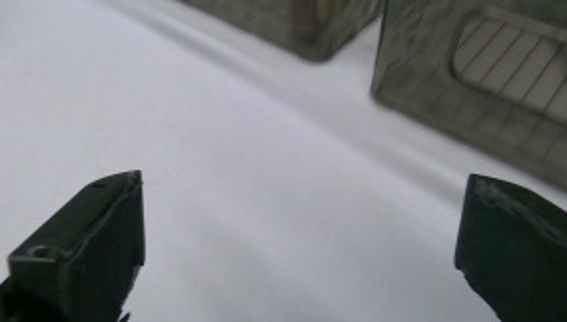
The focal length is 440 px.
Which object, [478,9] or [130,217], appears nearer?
[130,217]

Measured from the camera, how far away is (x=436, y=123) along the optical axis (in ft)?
0.64

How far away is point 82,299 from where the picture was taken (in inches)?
2.56

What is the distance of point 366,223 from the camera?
0.17 m

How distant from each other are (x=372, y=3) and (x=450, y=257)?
147mm

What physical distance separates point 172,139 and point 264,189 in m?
0.05

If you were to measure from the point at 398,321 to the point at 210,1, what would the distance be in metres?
0.20

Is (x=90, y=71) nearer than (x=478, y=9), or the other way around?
(x=478, y=9)

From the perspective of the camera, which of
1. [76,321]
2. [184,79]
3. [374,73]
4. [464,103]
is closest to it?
[76,321]

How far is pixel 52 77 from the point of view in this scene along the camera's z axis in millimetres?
233

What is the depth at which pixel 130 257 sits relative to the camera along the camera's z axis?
8.5cm

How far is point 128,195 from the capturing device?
84 millimetres

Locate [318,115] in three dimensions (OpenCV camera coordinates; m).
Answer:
(0.016, -0.021, 0.205)

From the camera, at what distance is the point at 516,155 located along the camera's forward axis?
18.1 centimetres

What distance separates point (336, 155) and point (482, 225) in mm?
102

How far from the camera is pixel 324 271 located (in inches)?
6.14

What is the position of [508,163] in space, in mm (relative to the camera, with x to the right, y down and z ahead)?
(92, 1, 184)

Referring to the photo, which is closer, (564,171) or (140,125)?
(564,171)

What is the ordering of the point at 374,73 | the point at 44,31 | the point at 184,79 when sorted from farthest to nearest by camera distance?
the point at 44,31 → the point at 184,79 → the point at 374,73

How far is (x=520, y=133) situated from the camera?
174 mm

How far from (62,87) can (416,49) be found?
7.04 inches

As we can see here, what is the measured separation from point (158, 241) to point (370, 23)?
169 mm

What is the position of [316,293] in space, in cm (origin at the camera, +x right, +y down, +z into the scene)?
(1.1, 4.6, 15.1)
